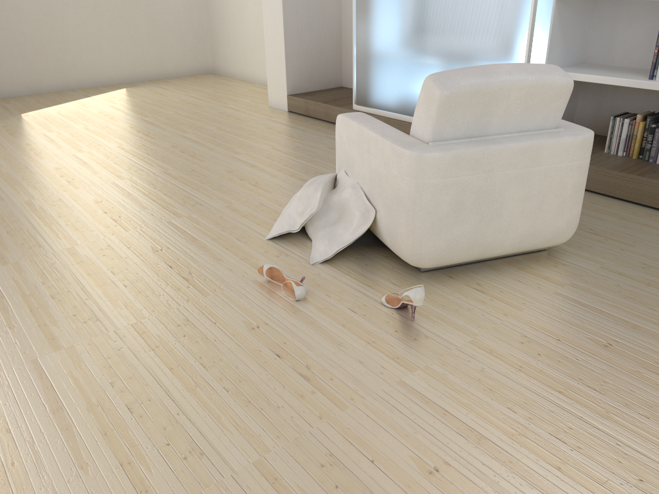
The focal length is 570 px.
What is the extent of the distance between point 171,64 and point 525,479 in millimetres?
7618

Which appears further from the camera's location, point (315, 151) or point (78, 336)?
point (315, 151)

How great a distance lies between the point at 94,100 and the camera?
653cm

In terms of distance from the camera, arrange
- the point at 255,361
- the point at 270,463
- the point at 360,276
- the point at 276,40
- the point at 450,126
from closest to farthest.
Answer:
1. the point at 270,463
2. the point at 255,361
3. the point at 450,126
4. the point at 360,276
5. the point at 276,40

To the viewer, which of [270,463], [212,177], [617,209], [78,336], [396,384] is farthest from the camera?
[212,177]

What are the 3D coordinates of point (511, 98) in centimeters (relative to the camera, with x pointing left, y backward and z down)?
(-73, -229, -60)

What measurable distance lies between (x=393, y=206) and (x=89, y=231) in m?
1.67

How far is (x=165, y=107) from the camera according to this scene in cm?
603

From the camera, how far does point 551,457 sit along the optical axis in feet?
5.09

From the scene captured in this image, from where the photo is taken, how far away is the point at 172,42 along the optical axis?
25.6 ft

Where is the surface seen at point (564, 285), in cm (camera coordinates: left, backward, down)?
(-99, -240, 16)

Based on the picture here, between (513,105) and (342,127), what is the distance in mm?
875

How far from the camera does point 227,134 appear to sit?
493 centimetres

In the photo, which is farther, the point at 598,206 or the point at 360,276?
the point at 598,206

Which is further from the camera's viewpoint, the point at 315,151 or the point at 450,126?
the point at 315,151

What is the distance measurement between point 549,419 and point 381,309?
778 mm

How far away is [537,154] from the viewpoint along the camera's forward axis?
2.34m

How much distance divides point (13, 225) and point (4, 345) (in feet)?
4.20

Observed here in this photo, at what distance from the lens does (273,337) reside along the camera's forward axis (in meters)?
2.10

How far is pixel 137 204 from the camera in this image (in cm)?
340

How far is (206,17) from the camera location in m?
7.95

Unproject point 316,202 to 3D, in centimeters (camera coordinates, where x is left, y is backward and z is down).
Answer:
(7, -281, -22)

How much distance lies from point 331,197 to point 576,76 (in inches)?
73.3
